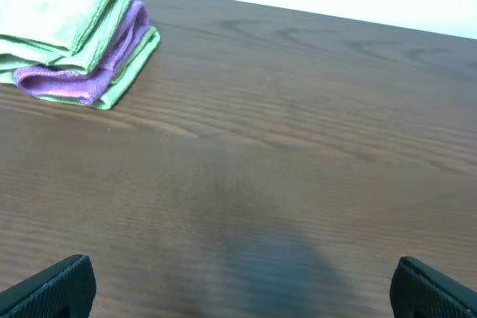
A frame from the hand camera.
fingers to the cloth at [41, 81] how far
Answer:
The fingertips are 29.0 cm from the cloth at [41, 81].
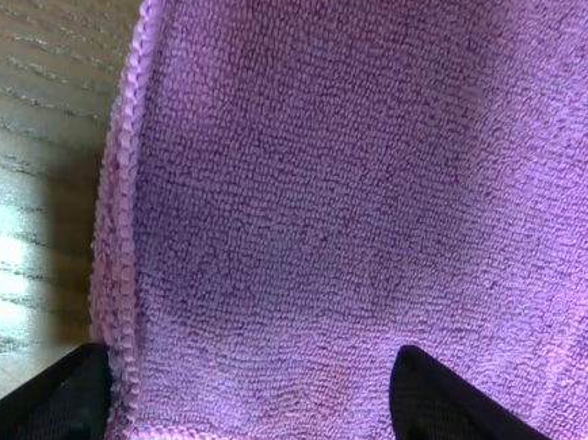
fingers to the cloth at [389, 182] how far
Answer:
The fingertips are 5.5 cm from the cloth at [389, 182].
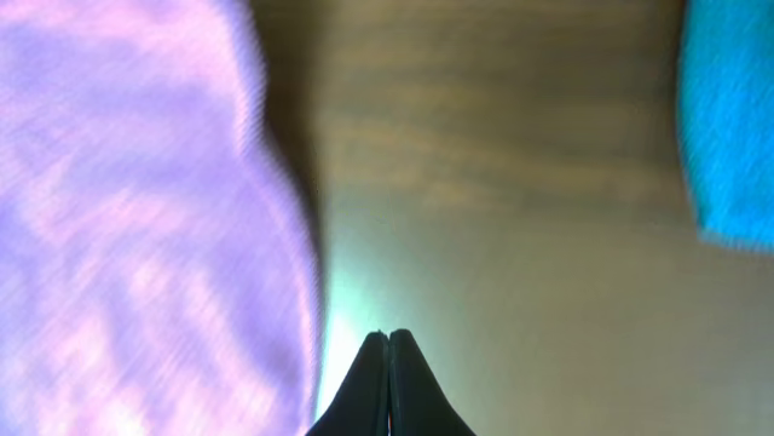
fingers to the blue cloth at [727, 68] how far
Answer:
The fingertips are 16.5 cm from the blue cloth at [727, 68].
